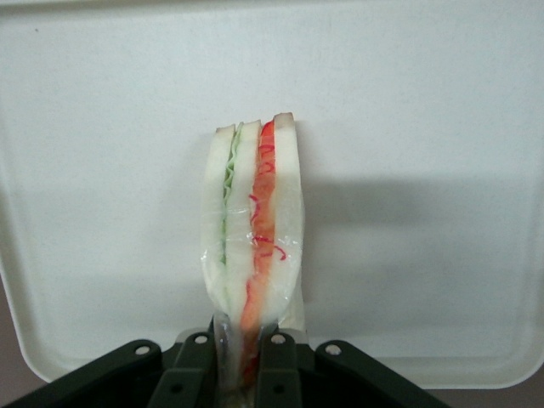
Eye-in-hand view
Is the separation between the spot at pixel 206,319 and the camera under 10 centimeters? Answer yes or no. no
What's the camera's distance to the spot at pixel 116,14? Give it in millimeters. 196 millimeters
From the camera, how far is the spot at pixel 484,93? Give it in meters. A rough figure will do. 0.20 meters
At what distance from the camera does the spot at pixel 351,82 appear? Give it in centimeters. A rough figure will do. 20 centimeters
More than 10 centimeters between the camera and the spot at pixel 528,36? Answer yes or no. yes
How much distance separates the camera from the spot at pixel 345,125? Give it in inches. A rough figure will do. 8 inches
